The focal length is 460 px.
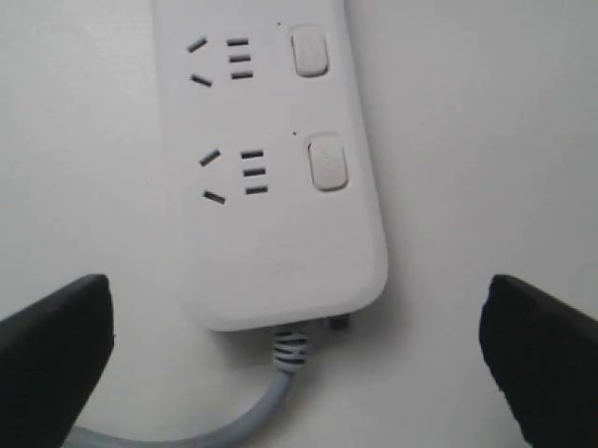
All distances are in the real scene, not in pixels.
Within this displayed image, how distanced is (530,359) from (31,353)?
10.1 cm

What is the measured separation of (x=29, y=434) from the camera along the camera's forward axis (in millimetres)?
86

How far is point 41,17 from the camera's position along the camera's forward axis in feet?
0.64

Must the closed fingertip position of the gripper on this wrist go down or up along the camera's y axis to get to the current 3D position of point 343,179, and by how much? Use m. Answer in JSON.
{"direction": "up", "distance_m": 0.040}

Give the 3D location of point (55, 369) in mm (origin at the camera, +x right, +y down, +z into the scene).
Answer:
(-49, 34, 94)

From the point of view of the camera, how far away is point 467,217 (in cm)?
18.7

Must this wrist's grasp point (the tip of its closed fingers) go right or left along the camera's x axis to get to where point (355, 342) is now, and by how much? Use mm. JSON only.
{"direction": "right", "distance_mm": 20}

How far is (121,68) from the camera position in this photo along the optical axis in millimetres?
191

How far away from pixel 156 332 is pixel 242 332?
3.2cm

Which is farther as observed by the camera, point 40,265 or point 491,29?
point 491,29

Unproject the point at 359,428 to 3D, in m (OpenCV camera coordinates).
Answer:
(0.023, 0.082, 0.169)

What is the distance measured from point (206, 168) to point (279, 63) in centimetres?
4.7

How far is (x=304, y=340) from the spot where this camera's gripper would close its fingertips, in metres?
0.04

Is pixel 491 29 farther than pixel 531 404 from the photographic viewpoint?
Yes

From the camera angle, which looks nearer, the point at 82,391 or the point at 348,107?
the point at 82,391

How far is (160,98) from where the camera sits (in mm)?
166

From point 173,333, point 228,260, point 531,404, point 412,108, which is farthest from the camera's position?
point 412,108

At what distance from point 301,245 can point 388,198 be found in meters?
0.05

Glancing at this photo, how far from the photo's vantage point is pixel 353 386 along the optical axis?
6.75 inches

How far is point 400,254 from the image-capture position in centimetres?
18.2

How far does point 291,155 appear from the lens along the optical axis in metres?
0.16

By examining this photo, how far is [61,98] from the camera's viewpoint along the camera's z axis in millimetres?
187

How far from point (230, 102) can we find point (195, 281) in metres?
0.06

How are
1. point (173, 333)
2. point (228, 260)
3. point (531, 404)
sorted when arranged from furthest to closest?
1. point (173, 333)
2. point (228, 260)
3. point (531, 404)

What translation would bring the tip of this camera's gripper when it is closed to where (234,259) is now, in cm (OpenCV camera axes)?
(-2.2, -1.3, 3.0)

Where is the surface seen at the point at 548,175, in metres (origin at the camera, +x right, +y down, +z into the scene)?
(0.104, -0.012, 0.192)
